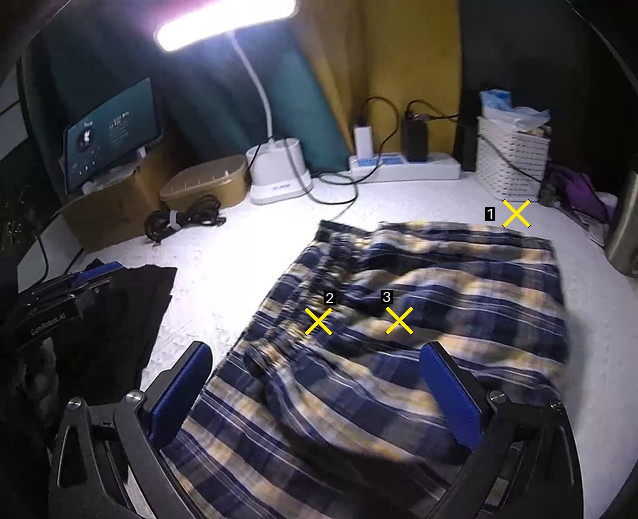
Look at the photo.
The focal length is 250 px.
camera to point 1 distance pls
262mm

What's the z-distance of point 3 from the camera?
145mm

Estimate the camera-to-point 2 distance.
161mm

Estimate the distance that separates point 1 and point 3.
290mm

